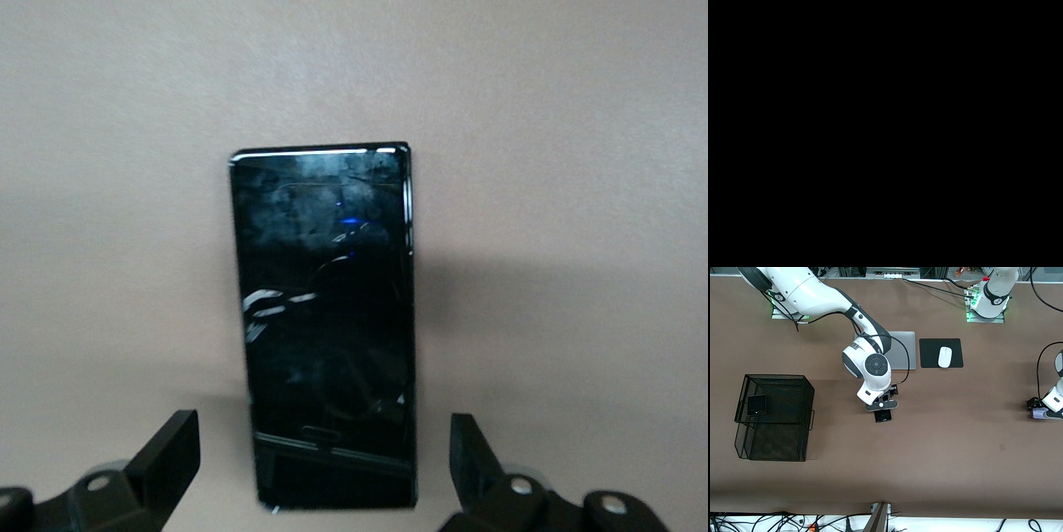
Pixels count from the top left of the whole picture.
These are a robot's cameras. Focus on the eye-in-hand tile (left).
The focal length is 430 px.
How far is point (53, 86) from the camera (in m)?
0.169
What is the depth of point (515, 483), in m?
0.105
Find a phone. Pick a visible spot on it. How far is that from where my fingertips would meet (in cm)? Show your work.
Where the fingertips would meet: pixel (329, 424), depth ~ 16.4 cm
Phone: pixel (324, 322), depth ~ 17.3 cm
Ahead = object depth - fingertip depth = 17.3 - 16.4 = 0.9 cm
Right of the fingertips ~ -0.2 cm
Down from the fingertips ~ -3.8 cm
Total distance = sqrt(ahead**2 + right**2 + down**2) = sqrt(0.9**2 + (-0.2)**2 + (-3.8)**2) = 3.9 cm
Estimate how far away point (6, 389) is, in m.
0.191
